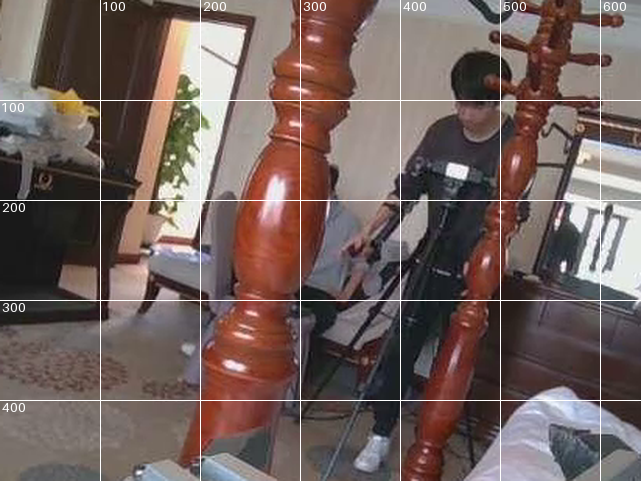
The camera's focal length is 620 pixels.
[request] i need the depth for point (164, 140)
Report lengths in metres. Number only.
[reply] 5.46
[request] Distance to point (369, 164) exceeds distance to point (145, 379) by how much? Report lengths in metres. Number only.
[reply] 1.32
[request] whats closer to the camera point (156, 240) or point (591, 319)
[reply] point (591, 319)
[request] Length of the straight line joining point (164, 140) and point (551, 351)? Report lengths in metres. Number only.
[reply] 3.75
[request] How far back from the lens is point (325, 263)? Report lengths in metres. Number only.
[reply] 3.41
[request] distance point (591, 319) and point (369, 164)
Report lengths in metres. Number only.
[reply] 1.78
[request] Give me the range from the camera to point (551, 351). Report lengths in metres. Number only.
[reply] 3.05
